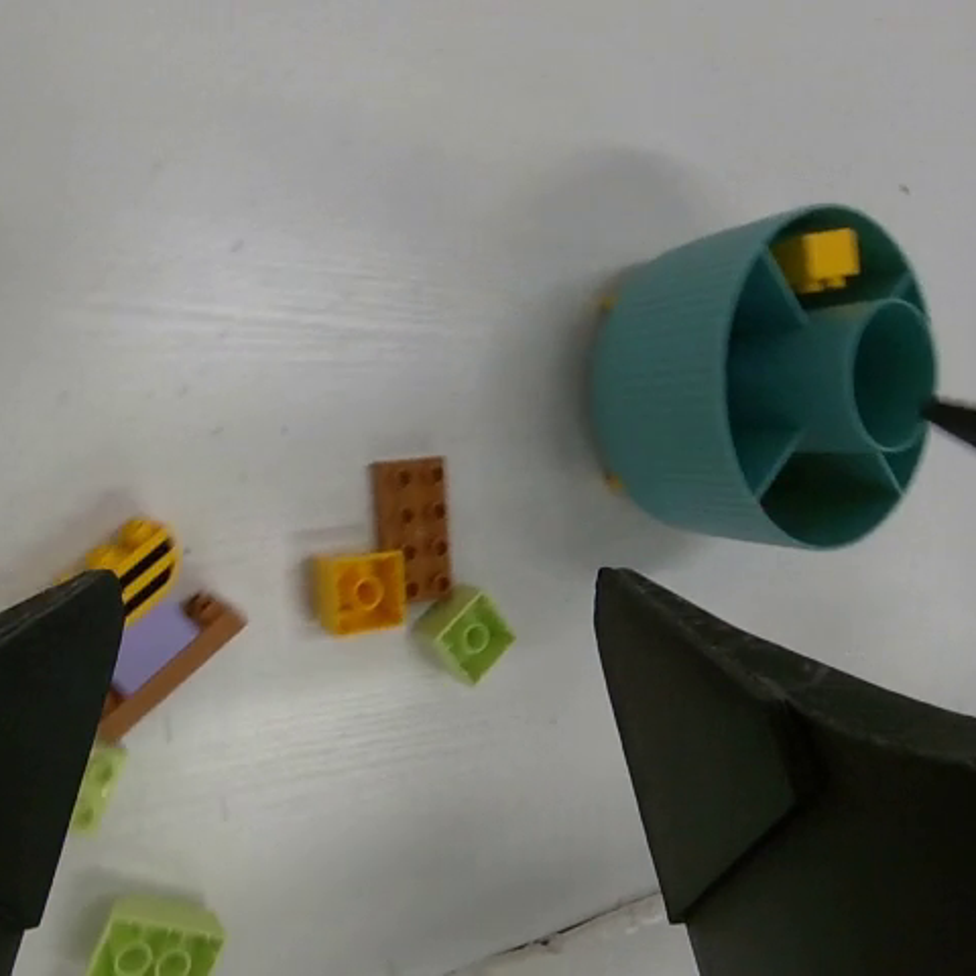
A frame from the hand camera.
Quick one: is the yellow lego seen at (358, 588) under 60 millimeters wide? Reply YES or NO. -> YES
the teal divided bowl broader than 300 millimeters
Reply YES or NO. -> NO
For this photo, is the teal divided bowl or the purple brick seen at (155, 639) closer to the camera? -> The purple brick
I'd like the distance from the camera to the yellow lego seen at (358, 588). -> 332 millimeters
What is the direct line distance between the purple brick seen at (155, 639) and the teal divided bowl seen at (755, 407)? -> 268 millimeters
